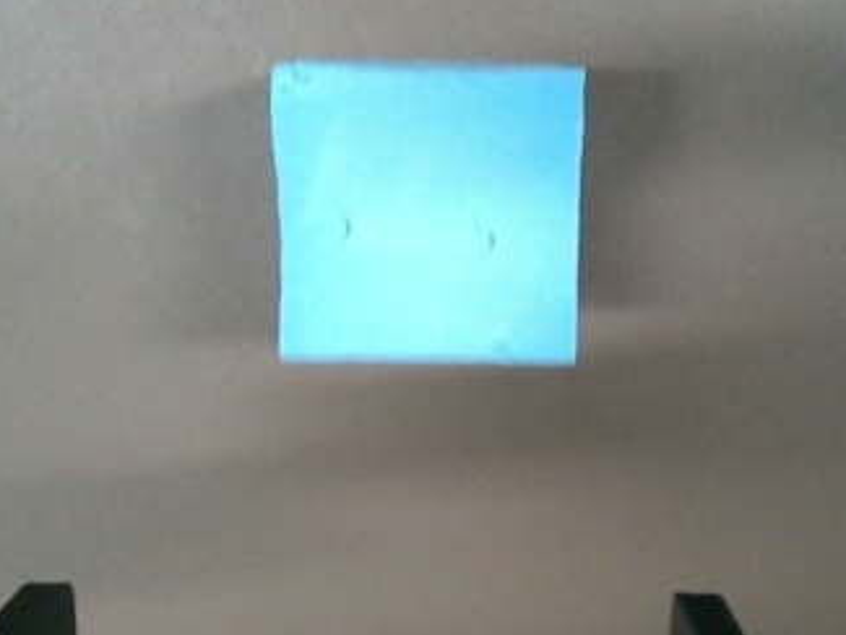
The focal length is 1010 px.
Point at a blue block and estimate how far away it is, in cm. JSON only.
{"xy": [425, 175], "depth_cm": 19.6}
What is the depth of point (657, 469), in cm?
27.0
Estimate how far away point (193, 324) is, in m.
0.263
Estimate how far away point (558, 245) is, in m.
0.199
